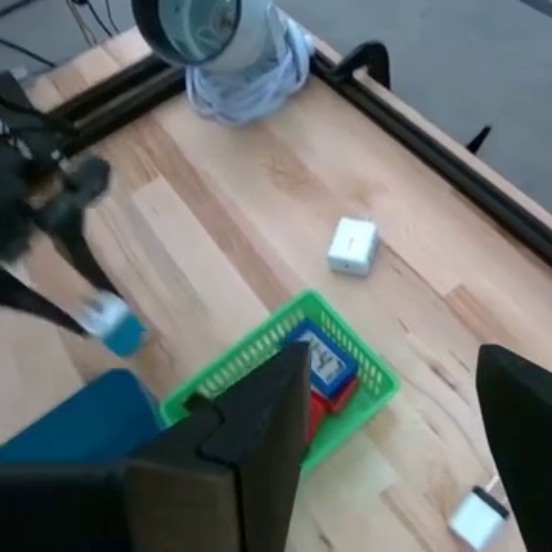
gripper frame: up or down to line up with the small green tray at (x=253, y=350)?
down
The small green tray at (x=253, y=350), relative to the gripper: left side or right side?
left
